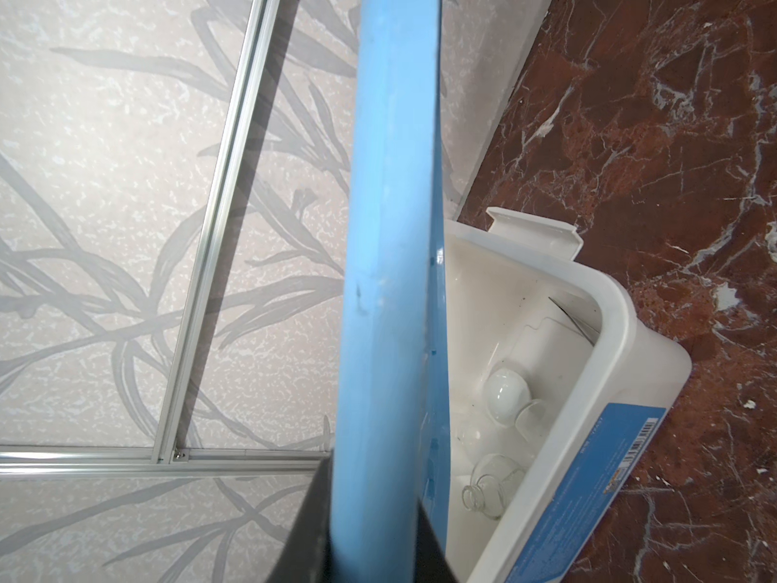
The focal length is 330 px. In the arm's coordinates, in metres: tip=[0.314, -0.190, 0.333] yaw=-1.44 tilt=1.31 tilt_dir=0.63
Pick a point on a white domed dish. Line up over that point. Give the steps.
White domed dish: at (506, 397)
Where the gripper would land: (760, 487)
Error right in the image ≈ -0.185 m
Error up in the image ≈ 0.100 m
Image right, in the arm's axes = (cos(yaw), sin(yaw)) = (cos(-1.44), sin(-1.44)) = (0.130, -0.991)
Image up, in the arm's axes = (-sin(yaw), cos(yaw)) = (0.991, 0.130)
Move = error right * image right + error up * image up = -0.185 * (0.130, -0.991) + 0.100 * (0.991, 0.130) = (0.075, 0.196) m
Target = tip + move = (0.314, -0.190) + (0.075, 0.196) = (0.389, 0.006) m
Length of the move = sqrt(0.075^2 + 0.196^2) = 0.210 m
Lined up before moving (within 0.02 m)? 0.210 >= 0.02, so no
